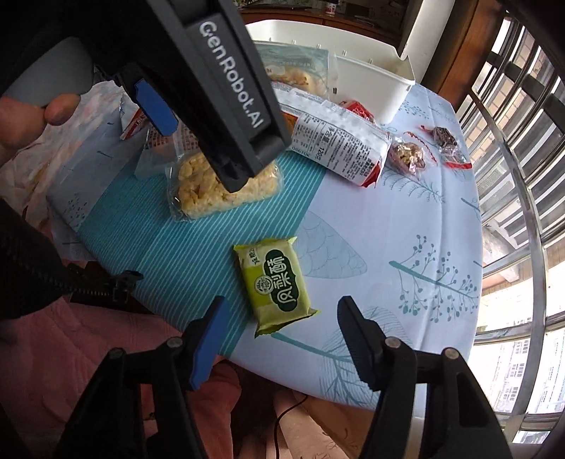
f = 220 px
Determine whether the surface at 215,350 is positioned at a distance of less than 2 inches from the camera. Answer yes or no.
No

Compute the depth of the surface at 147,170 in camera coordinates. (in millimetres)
182 millimetres

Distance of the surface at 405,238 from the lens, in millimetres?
181 millimetres

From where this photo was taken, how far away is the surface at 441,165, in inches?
9.0 inches

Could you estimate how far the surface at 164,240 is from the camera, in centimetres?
16.7 centimetres

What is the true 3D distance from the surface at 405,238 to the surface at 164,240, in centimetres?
22.0 centimetres

